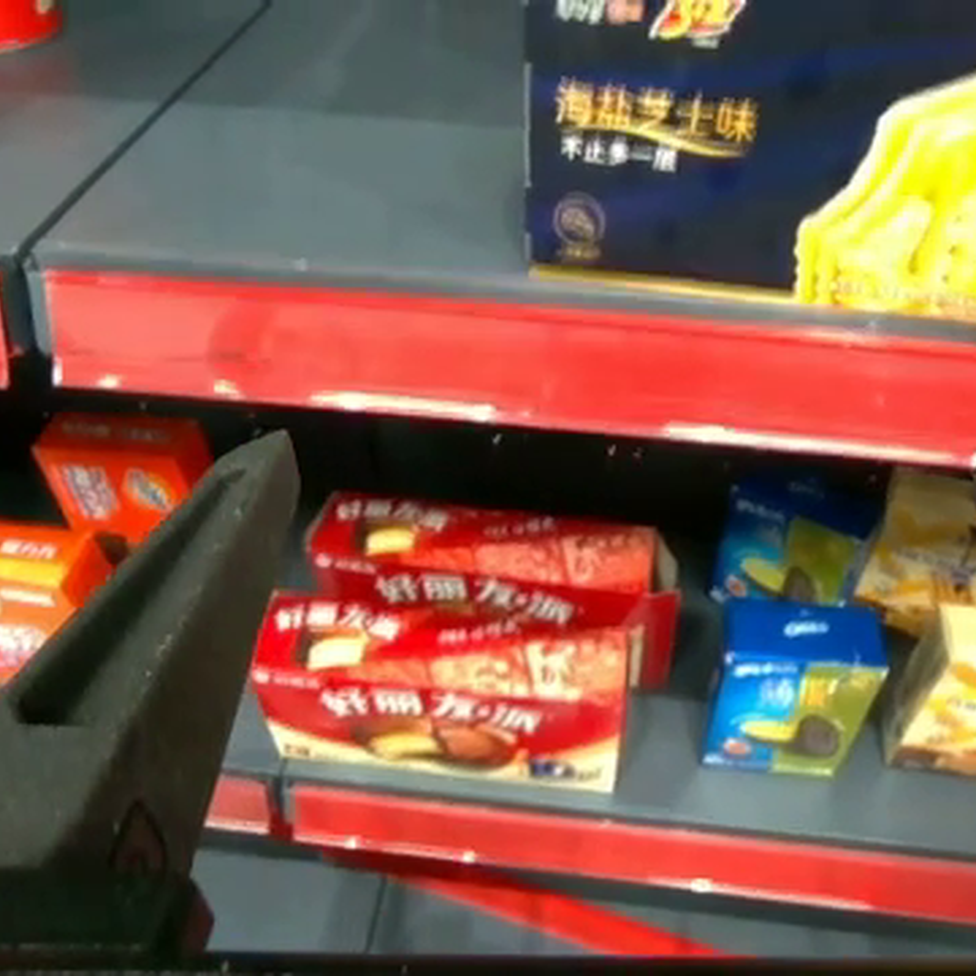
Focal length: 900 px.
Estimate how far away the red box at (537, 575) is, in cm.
60.0
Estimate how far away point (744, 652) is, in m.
0.501
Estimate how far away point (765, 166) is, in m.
0.245
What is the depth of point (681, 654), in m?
0.644
